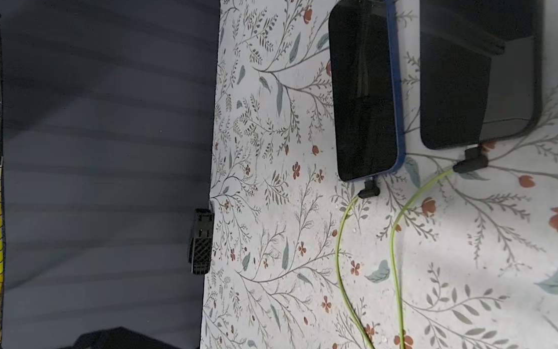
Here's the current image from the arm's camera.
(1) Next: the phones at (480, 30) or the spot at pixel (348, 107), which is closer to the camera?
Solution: The phones at (480, 30)
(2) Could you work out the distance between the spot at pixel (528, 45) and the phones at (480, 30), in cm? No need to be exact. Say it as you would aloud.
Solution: Three centimetres
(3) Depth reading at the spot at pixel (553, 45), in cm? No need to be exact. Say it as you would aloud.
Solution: Sixteen centimetres
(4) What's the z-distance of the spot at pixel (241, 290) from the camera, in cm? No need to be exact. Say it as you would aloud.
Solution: Forty-seven centimetres
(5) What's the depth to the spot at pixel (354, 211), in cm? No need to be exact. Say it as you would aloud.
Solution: Twenty-eight centimetres
